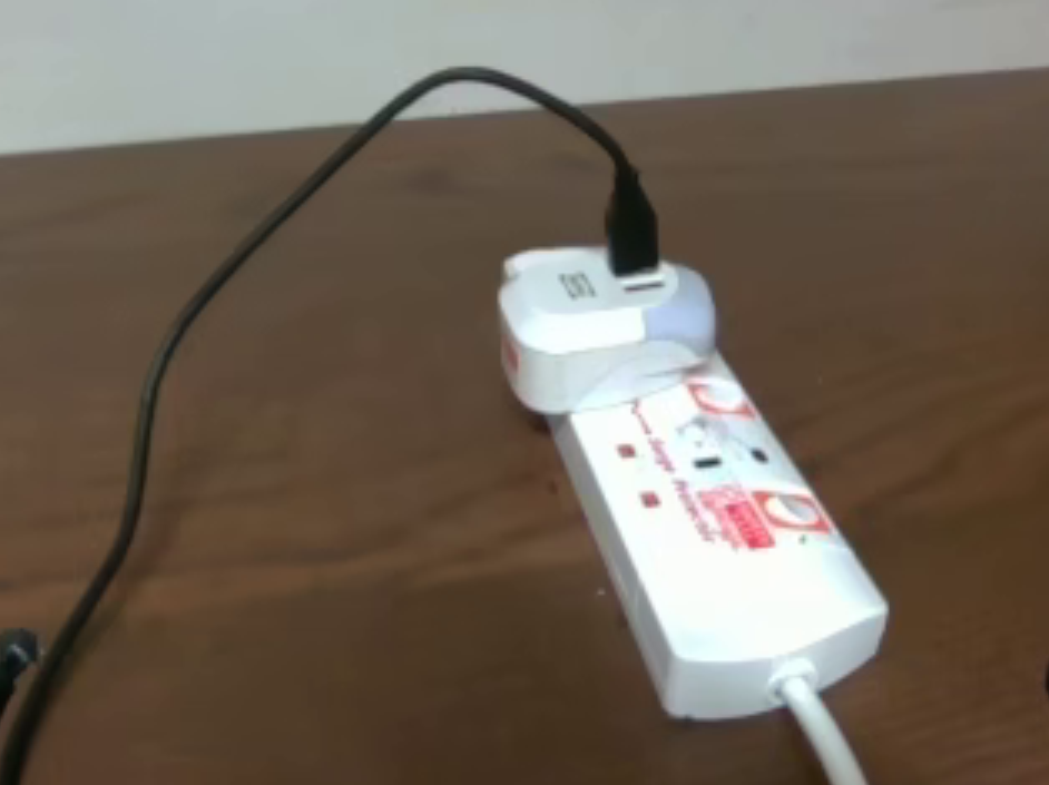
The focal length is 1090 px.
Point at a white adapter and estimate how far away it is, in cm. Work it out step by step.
Location: (609, 332)
Endpoints: (501, 335), (714, 319)
Size in the image = √((714 - 501)² + (335 - 319)²) = 214 px
Real size ≈ 7.0 cm
Distance = focal length · real size / size in the image = 1090 · 7.0 / 214 = 35.7 cm
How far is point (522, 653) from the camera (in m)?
0.304
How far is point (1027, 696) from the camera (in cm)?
29.0
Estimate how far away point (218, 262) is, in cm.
49.4
